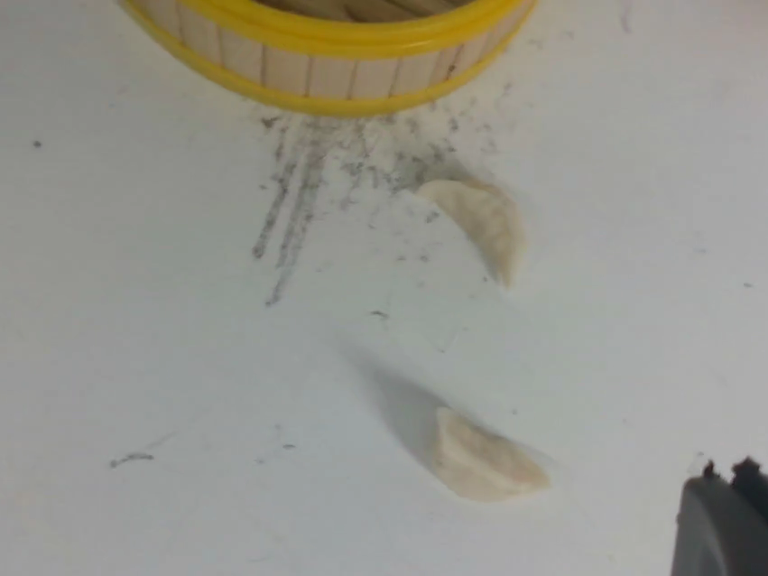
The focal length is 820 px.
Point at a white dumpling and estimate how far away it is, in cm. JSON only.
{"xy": [476, 204], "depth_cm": 36.0}
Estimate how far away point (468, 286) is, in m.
0.377
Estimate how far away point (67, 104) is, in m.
0.359
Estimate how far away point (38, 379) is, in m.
0.337
